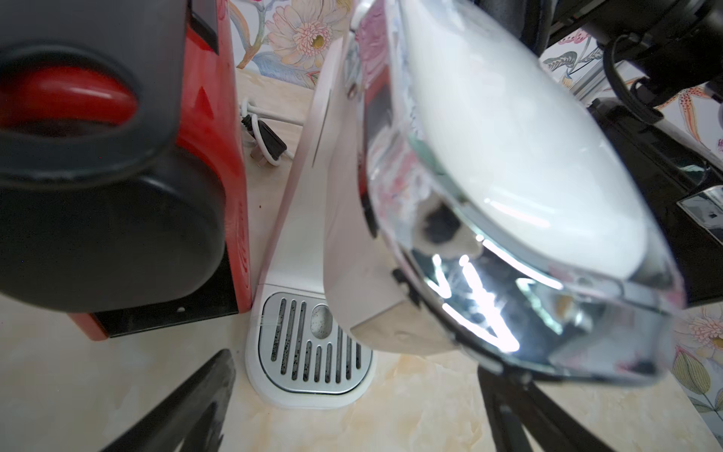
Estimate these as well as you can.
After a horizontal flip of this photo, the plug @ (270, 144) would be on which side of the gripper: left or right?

right

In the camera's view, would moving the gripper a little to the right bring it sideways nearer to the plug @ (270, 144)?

no

